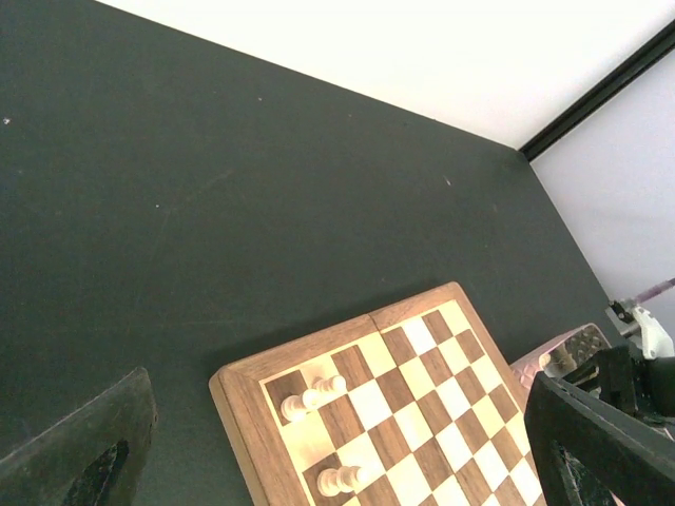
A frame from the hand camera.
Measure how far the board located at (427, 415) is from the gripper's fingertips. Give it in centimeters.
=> 27.2 cm
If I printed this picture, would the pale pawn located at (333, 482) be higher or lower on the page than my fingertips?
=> lower
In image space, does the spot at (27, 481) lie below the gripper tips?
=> yes
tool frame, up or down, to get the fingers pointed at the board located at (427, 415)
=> down
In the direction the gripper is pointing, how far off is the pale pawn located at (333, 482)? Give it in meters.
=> 0.099 m
